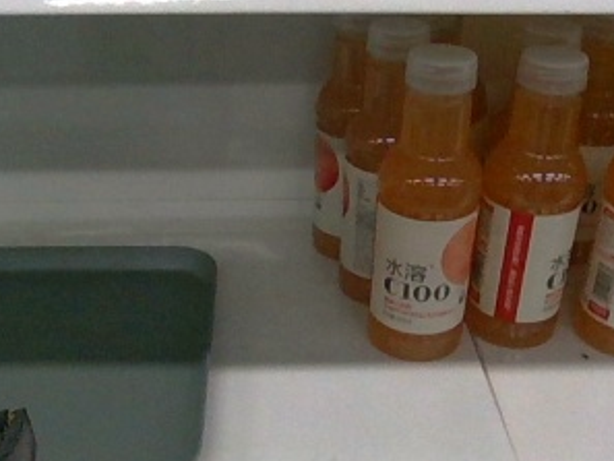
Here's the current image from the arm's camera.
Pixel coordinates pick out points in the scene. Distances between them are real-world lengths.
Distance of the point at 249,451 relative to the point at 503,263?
20.1 cm
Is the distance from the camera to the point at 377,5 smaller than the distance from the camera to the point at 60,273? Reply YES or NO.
YES
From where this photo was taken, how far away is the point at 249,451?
46.1 cm
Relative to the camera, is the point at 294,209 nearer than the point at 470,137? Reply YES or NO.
NO
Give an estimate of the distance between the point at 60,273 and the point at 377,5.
41.7 cm
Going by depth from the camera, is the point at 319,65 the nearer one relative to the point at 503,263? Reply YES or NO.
NO
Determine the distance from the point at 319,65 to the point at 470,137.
17.4 cm
